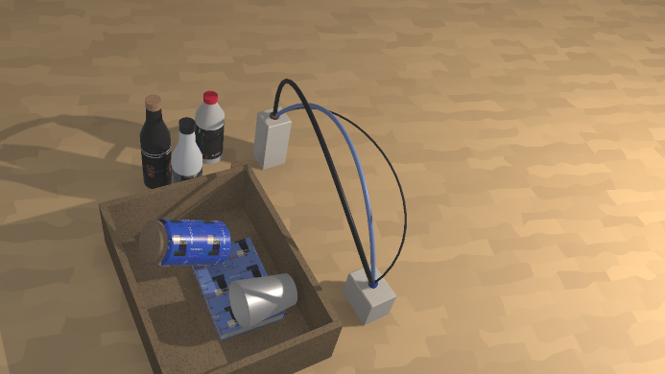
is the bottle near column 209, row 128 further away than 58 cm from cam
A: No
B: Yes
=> B
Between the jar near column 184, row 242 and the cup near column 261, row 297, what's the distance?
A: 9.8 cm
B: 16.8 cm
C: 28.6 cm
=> B
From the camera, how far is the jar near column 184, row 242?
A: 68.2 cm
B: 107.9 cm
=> B
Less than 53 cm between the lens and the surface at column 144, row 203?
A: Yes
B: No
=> B
